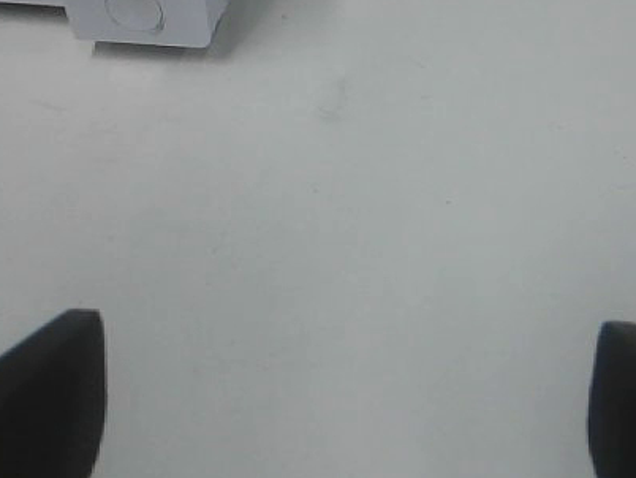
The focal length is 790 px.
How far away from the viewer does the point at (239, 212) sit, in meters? The point at (239, 212) sits about 0.453m away.
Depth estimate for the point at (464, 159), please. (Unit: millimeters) Depth: 474mm.
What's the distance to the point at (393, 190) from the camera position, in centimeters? 46.0cm, roughly.
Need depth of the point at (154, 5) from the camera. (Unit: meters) It's about 0.498m away.
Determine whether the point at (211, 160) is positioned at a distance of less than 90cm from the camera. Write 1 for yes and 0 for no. 1
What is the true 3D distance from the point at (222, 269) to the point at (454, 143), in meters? The distance is about 0.164m.
